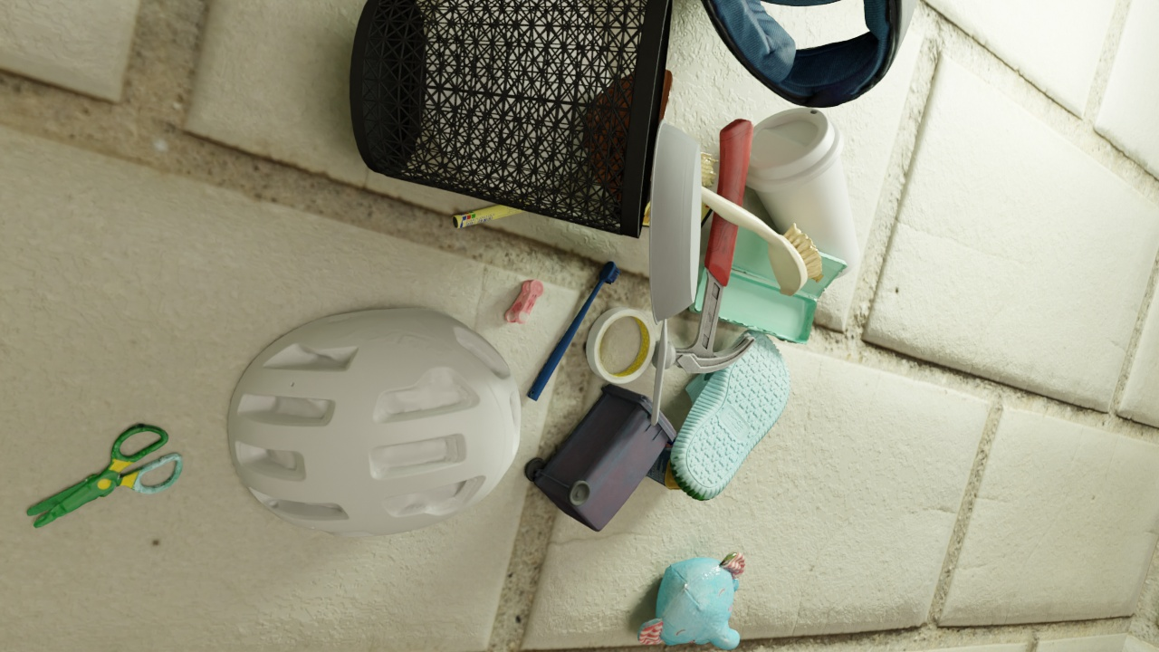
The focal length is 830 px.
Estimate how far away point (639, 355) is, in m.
1.011
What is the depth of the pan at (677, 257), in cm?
86.5
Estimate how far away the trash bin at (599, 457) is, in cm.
99.5
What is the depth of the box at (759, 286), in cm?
109.1
